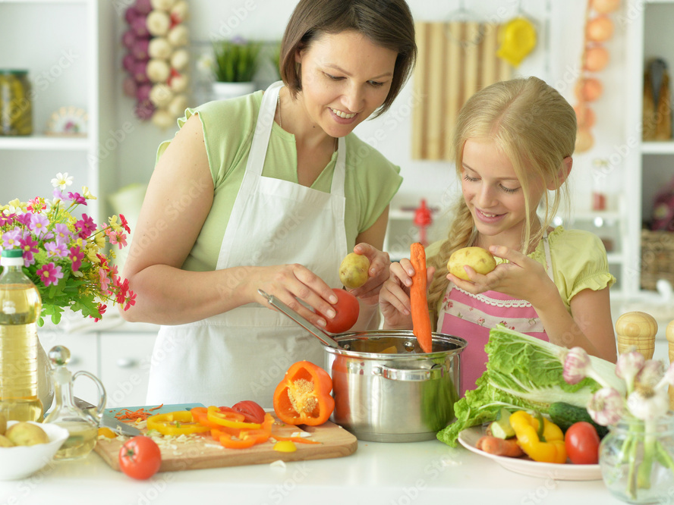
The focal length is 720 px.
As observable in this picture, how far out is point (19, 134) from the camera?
2.81 m

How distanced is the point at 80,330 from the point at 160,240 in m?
1.24

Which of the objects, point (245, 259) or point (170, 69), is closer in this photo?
point (245, 259)

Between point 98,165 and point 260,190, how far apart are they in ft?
4.87

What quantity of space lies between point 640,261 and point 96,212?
2.08 metres

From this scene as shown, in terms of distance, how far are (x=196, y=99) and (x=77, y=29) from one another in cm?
55

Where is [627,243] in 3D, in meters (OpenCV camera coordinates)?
(1.09, -0.03, 2.72)

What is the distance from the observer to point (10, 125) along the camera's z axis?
279 cm

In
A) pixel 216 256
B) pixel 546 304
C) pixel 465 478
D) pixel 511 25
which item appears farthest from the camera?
pixel 511 25

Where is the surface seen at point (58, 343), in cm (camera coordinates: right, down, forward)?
(-98, 32, 255)

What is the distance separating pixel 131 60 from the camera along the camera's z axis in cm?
288

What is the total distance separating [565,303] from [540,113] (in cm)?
38

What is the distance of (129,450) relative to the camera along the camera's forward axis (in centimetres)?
95

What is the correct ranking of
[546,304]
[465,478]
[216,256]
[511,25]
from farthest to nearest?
[511,25]
[216,256]
[546,304]
[465,478]

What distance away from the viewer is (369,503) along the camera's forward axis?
3.01 ft

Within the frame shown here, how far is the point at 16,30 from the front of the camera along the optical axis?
2.90 m

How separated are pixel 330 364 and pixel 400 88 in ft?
2.24

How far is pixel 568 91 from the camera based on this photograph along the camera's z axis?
2880mm

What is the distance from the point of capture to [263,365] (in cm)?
158

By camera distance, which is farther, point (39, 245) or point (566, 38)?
point (566, 38)

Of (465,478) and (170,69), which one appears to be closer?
(465,478)

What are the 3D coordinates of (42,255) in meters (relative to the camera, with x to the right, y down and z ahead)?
(-0.42, 0.00, 1.03)

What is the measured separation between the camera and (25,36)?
9.53 feet
